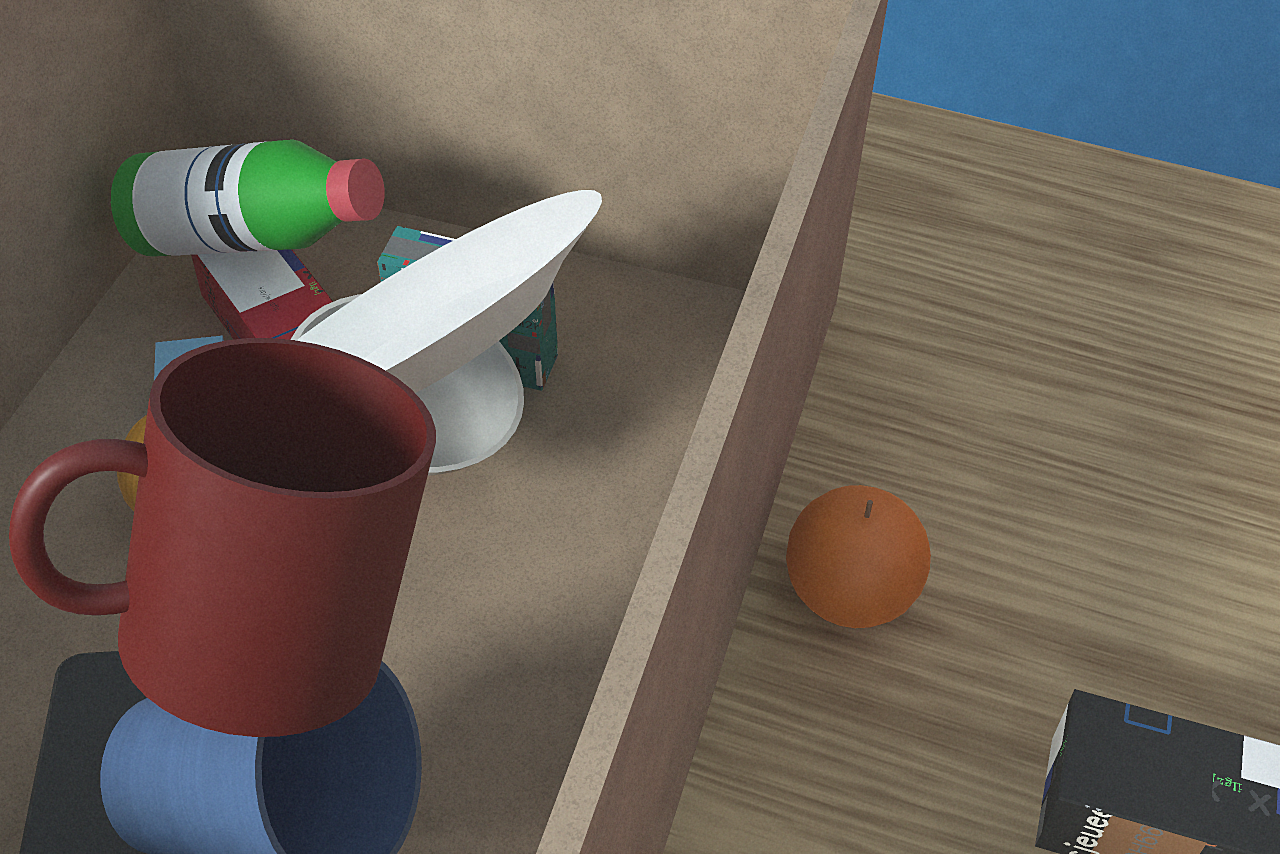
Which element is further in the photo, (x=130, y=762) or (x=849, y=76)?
(x=849, y=76)

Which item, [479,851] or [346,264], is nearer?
[479,851]

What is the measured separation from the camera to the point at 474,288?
0.72 m

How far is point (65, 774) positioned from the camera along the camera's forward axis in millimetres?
620

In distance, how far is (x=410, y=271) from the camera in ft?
2.46

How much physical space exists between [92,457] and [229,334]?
39.5 cm

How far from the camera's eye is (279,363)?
1.711ft

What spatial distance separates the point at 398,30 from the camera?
0.82 metres

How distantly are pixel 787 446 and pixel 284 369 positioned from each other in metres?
0.33

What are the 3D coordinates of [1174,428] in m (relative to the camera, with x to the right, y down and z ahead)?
(0.283, 0.001, 0.827)

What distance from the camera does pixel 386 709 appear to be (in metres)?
0.58

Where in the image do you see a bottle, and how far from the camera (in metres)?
[239, 198], 0.767 metres

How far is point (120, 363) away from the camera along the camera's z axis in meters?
0.83

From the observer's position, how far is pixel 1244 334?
34.44 inches

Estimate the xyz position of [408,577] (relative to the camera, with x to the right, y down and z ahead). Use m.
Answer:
(-0.111, 0.072, 0.746)

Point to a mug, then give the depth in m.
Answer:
[244,556], 0.461 m

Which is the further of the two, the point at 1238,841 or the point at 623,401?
the point at 623,401

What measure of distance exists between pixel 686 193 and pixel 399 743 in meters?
0.38

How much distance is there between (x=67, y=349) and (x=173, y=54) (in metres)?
0.18
